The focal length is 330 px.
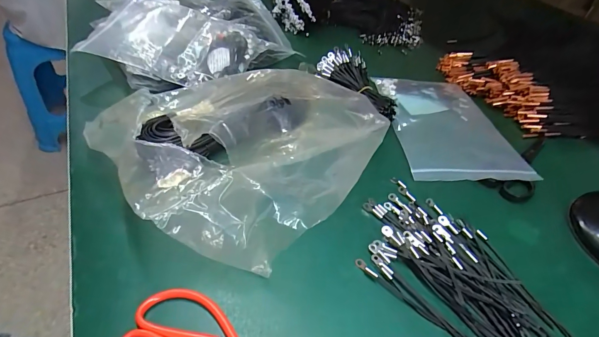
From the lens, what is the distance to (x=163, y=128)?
363 millimetres

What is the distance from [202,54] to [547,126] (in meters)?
0.514

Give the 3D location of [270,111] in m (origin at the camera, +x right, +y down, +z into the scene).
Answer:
(-0.028, -0.055, 0.318)

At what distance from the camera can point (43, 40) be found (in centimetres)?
104.6

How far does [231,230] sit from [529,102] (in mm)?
474

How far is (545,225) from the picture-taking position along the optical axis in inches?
14.10

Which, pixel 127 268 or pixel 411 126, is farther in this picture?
pixel 411 126

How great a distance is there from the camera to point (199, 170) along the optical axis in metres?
0.279

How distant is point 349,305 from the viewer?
0.280m

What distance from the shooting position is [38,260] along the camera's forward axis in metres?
1.039

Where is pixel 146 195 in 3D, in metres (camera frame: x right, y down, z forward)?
(-0.123, 0.022, 0.264)

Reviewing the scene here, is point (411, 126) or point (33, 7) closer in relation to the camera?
point (411, 126)

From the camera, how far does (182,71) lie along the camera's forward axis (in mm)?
474

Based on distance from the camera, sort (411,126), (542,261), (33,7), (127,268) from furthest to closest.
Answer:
1. (33,7)
2. (411,126)
3. (542,261)
4. (127,268)

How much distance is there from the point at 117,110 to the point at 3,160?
1.384 metres

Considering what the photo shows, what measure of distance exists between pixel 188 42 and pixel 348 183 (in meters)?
0.349

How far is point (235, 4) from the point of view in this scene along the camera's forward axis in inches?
23.44

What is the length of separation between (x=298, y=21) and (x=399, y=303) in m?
0.553

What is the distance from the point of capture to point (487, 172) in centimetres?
39.3

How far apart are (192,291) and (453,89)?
491 millimetres

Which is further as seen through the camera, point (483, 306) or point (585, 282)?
point (585, 282)

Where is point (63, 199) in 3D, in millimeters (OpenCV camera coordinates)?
(-833, 108, 1158)

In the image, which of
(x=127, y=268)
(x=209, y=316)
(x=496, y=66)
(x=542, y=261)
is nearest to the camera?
(x=209, y=316)
